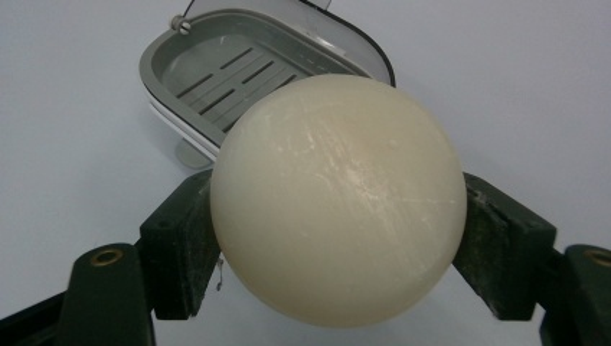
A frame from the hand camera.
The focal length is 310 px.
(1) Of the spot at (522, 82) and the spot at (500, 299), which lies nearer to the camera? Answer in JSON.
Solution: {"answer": "spot at (500, 299)"}
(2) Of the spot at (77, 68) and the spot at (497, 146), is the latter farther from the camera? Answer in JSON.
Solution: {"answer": false}
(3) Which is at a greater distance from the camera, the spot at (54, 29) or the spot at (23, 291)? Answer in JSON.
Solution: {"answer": "spot at (54, 29)"}
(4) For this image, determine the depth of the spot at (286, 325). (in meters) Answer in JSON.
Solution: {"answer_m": 0.158}
